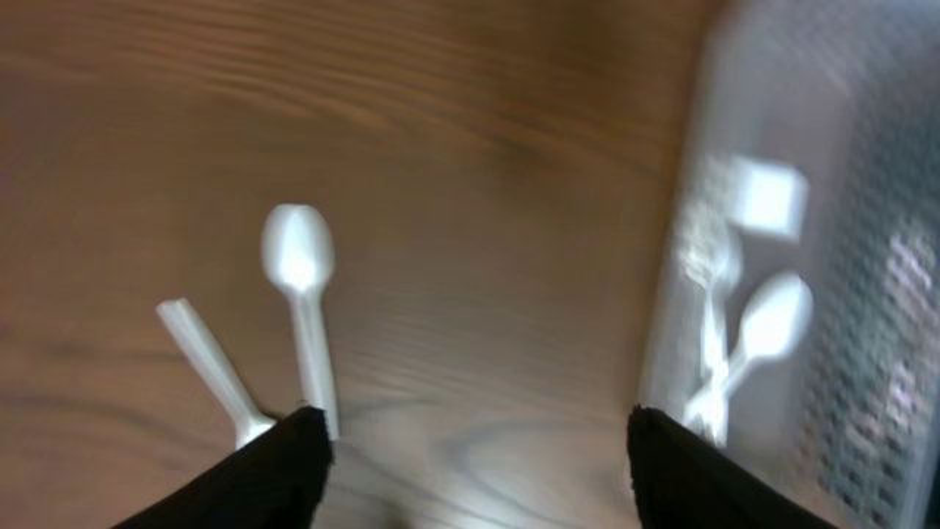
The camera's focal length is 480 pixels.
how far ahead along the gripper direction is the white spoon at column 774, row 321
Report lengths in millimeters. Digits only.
211

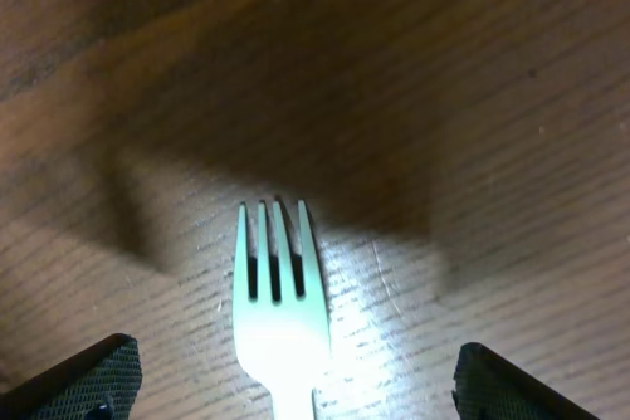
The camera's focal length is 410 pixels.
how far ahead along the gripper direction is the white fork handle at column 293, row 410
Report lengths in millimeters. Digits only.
22

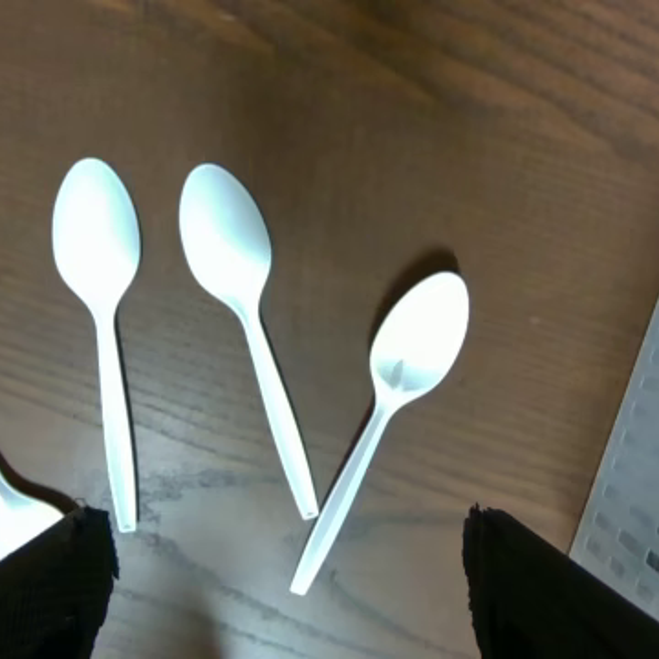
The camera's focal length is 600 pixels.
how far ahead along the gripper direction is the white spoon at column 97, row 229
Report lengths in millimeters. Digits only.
179

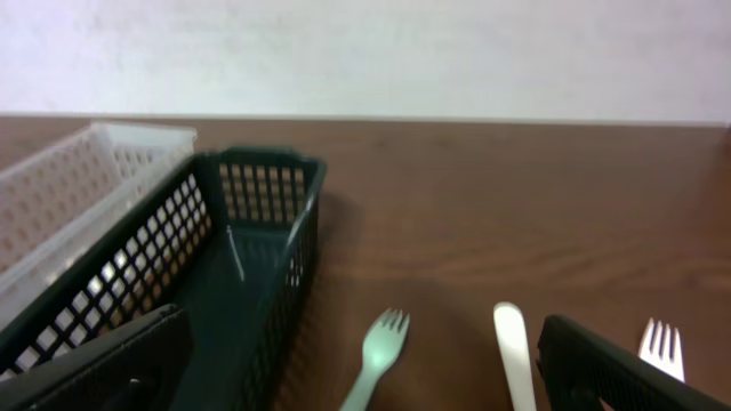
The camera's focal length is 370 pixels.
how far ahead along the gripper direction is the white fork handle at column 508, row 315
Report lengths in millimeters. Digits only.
155

